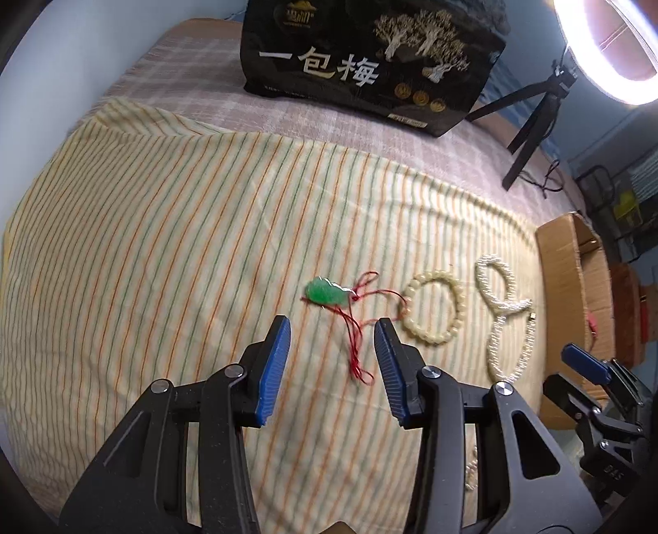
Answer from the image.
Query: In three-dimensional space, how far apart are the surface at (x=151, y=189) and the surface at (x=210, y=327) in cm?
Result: 11.1 cm
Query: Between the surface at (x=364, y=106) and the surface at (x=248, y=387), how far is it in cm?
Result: 25.3 cm
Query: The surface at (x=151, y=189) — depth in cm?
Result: 14.8 cm
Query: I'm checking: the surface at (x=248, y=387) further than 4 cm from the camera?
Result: yep
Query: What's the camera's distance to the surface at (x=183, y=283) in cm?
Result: 13.8 cm
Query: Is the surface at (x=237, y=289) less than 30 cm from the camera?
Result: yep
